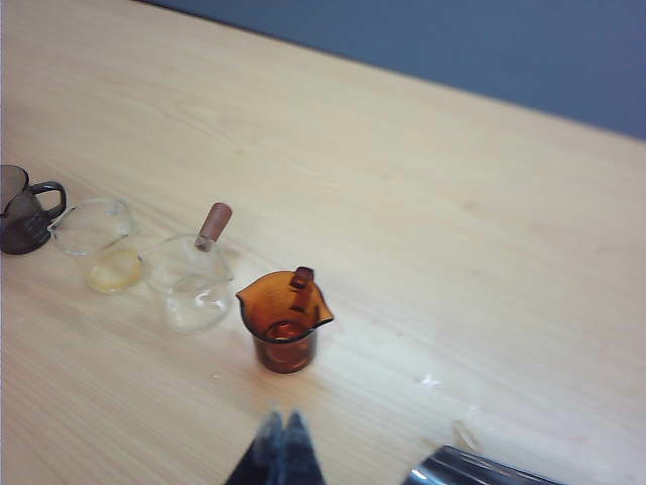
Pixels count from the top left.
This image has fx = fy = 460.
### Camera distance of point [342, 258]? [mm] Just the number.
430

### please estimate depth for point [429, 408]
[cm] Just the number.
34.4

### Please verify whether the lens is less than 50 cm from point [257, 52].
No

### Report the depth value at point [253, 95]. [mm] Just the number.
590

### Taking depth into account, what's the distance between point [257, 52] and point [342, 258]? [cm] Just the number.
38.0

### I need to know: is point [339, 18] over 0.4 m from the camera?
Yes

